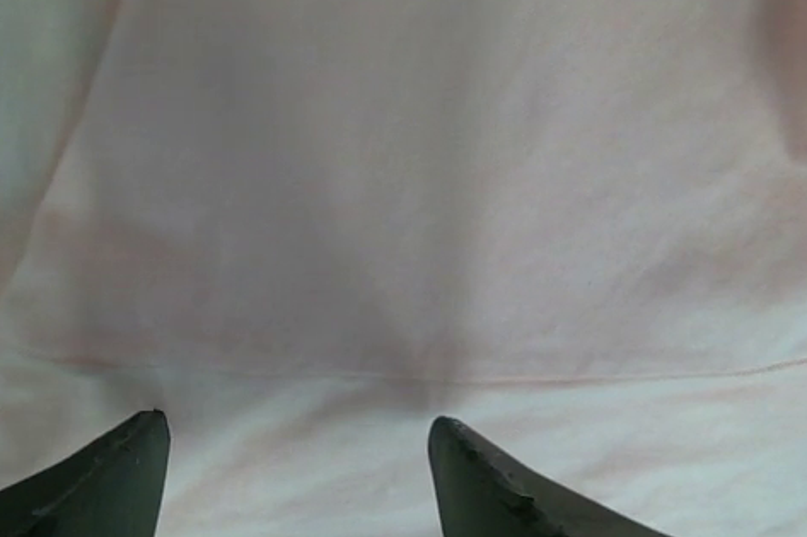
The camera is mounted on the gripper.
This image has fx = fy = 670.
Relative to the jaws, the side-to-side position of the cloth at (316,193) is 0.4 centimetres right.
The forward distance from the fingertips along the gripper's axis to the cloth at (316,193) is 3.0 centimetres.
